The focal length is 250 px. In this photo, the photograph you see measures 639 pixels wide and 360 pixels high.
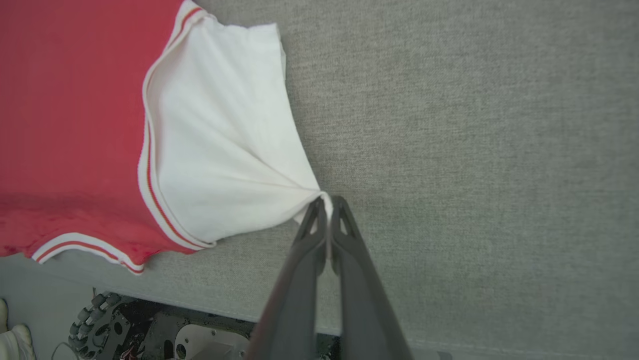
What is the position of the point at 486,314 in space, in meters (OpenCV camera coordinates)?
(0.096, 0.078, 0.136)

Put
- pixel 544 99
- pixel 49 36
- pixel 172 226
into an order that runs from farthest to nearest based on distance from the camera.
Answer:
1. pixel 49 36
2. pixel 172 226
3. pixel 544 99

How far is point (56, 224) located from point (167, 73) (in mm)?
167

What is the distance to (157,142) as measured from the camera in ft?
0.460

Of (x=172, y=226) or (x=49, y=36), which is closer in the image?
(x=172, y=226)

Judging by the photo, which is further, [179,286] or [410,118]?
[179,286]

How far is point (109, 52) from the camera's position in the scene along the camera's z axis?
0.161 metres

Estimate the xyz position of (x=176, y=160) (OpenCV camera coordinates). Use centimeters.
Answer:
(-8.0, -1.0, 13.7)

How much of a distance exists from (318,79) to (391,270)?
4.84 inches

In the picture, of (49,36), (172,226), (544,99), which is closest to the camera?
(544,99)

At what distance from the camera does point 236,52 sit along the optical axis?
139 mm

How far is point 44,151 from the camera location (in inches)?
6.97

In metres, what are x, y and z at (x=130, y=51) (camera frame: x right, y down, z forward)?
(-0.124, -0.083, 0.156)

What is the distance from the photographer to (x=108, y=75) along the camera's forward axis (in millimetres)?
162

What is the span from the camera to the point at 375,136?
14.3cm

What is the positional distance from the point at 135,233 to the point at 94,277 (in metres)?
0.086

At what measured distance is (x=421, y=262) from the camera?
14.2cm

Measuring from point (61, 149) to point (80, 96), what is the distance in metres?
0.042

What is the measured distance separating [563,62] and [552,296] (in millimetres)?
123

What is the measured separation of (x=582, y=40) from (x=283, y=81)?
15.4 cm

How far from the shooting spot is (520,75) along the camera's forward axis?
123mm

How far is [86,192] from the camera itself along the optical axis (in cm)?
16.7
